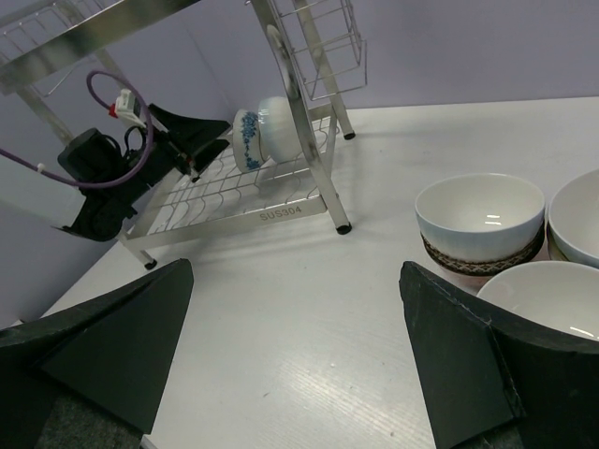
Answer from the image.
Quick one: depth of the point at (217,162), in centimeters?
89
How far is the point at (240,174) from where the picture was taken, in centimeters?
79
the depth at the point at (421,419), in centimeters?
34
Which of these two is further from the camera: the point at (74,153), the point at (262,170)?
point at (262,170)
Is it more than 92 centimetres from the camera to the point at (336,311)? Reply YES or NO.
NO
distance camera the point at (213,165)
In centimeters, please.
89
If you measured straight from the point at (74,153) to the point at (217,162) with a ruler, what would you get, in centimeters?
41
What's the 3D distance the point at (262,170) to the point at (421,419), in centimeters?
57
